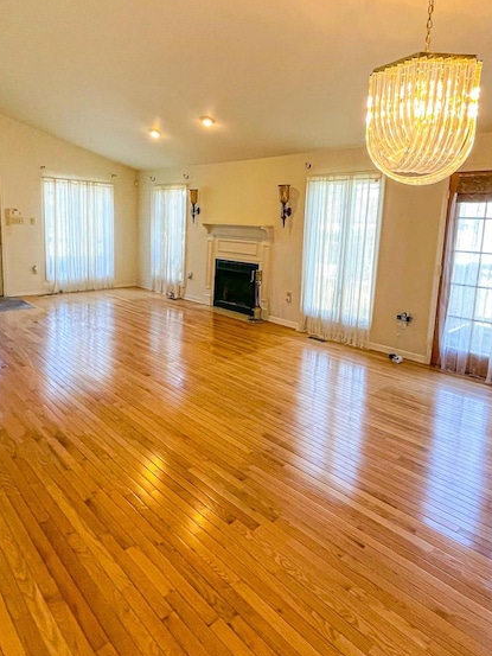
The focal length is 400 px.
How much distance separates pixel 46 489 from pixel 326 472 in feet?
5.32

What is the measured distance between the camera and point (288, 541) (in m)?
2.07

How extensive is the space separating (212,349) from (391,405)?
6.98ft

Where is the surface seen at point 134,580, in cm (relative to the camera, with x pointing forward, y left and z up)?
(182, 47, -104)

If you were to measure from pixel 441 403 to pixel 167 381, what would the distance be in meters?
2.48

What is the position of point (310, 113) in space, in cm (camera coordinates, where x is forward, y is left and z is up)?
(414, -70, 236)

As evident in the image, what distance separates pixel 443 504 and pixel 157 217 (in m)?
6.84

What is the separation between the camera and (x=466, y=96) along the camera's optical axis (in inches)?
68.0

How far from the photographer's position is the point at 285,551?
201 centimetres

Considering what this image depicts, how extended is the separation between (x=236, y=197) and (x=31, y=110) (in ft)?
11.2

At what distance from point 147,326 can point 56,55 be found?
3372mm

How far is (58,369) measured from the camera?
13.1 ft

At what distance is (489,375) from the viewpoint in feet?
13.6

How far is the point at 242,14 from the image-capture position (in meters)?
2.80

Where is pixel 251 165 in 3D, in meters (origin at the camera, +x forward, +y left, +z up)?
(6.00, -0.09, 2.56)

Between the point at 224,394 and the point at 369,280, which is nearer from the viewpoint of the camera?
the point at 224,394

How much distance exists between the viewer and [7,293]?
7.05 metres

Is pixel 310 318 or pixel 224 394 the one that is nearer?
pixel 224 394

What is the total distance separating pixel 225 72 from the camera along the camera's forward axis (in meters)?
3.65

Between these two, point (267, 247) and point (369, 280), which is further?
point (267, 247)

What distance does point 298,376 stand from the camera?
413 cm

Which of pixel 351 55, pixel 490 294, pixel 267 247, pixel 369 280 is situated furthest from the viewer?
pixel 267 247

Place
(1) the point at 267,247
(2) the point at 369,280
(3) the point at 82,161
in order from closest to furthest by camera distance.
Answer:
(2) the point at 369,280 < (1) the point at 267,247 < (3) the point at 82,161
